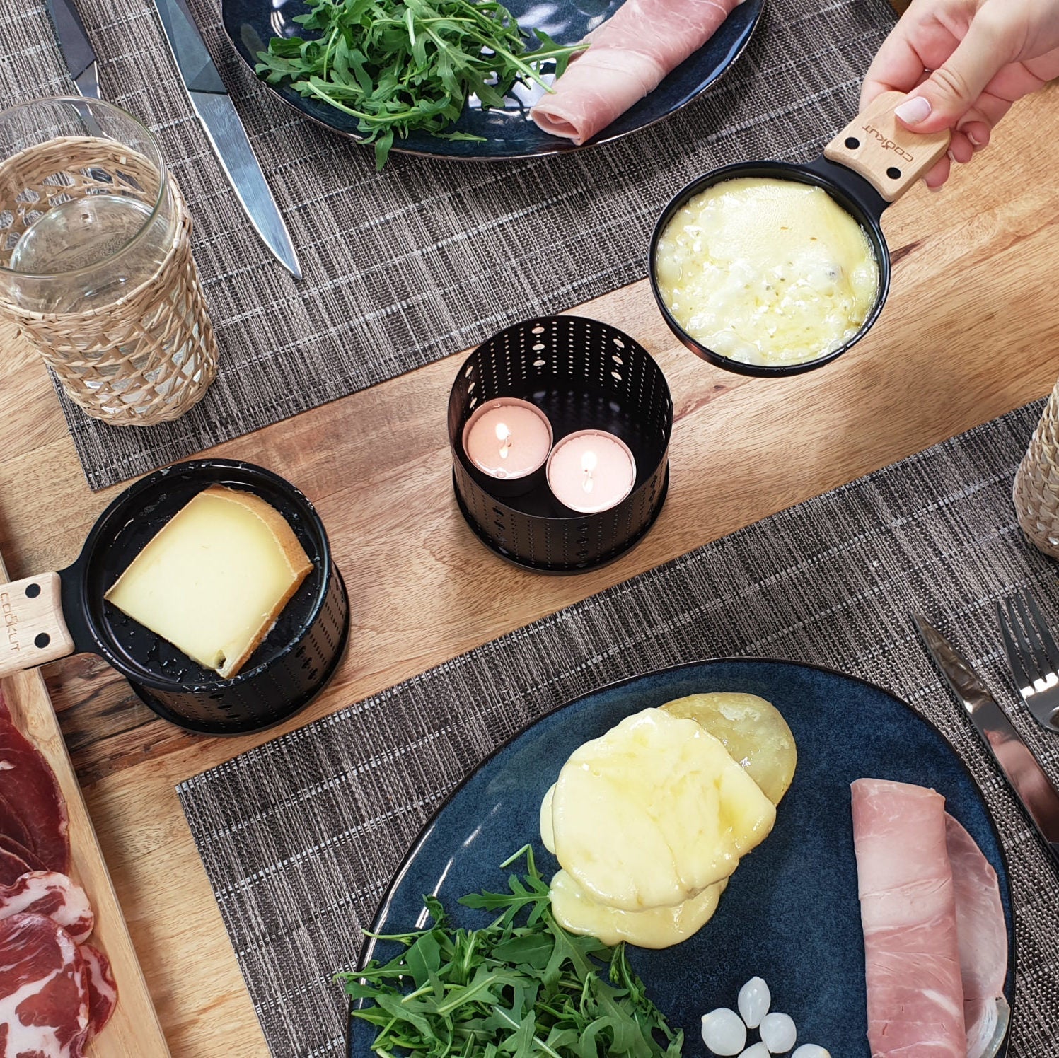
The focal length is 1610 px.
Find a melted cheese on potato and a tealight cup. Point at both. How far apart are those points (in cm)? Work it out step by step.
Melted cheese on potato: pixel (654, 812), depth ≈ 61.6 cm
Tealight cup: pixel (508, 444), depth ≈ 70.0 cm
Gap in the image plane ≈ 15.6 cm
Depth gap = 70.0 - 61.6 = 8.4 cm
Straight-line distance = sqrt(gap in the image plane^2 + depth gap^2) = sqrt(15.6^2 + 8.4^2) = 17.7 cm
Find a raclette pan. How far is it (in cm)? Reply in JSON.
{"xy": [850, 183], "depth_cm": 67.6}
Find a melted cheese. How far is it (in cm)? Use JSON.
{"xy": [767, 270], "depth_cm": 67.4}
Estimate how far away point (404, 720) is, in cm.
68.8
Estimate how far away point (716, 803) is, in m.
0.618
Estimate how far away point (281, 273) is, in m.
0.768
